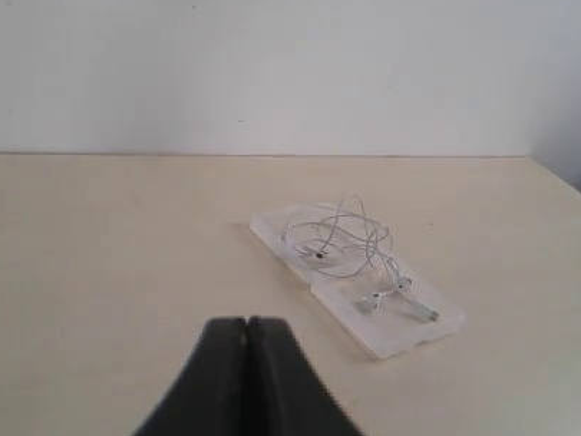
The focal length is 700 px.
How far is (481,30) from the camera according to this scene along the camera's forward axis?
873mm

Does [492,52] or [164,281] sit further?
[492,52]

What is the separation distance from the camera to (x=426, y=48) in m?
0.846

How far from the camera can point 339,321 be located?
60.0cm

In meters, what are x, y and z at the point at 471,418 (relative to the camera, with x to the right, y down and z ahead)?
(0.136, 0.151, 0.556)

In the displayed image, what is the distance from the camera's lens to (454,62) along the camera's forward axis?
2.897 ft

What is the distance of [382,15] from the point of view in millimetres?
777

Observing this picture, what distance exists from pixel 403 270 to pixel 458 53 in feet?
1.061

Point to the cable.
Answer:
(349, 235)

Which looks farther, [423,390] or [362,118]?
[362,118]

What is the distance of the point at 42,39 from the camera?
0.598 m

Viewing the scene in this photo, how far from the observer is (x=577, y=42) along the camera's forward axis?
0.984 m

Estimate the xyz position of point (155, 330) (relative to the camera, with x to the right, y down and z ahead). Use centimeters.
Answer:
(-10.0, 8.3, 52.0)

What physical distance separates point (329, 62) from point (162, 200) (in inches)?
10.01

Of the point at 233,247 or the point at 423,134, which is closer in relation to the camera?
the point at 233,247

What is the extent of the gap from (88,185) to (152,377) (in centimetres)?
23.7

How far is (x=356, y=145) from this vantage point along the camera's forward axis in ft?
2.921

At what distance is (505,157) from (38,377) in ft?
2.649
